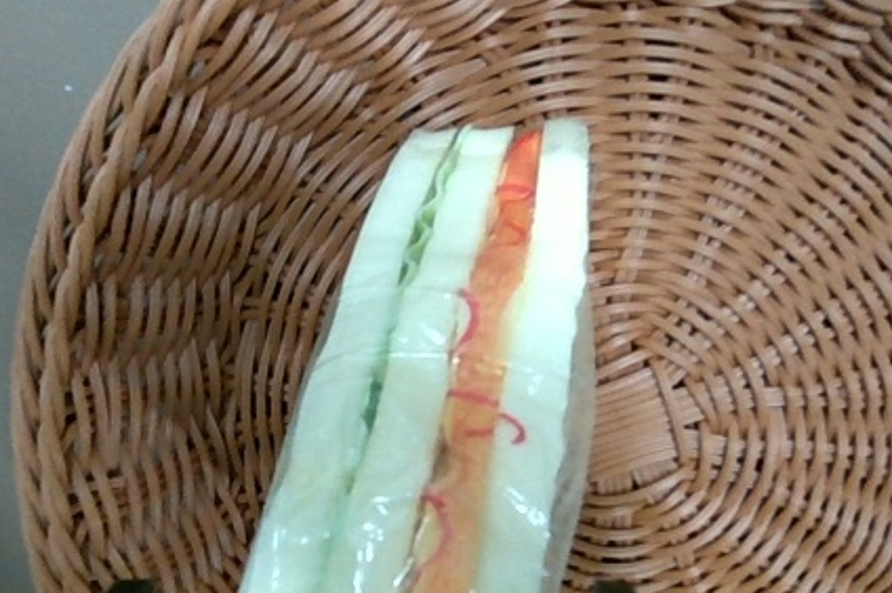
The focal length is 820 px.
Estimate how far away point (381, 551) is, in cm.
13.2
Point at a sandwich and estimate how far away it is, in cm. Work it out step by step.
Pixel: (417, 474)
Endpoints: (285, 449), (576, 515)
Size in the image = sqrt((576 - 285)^2 + (515 - 449)^2) = 298 px
Physical size: about 5.5 cm
Depth = focal length * physical size / size in the image = 820 * 5.5 / 298 = 15.1 cm
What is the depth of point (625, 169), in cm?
21.5
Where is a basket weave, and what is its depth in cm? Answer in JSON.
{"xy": [813, 352], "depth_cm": 21.5}
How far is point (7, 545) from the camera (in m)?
0.256
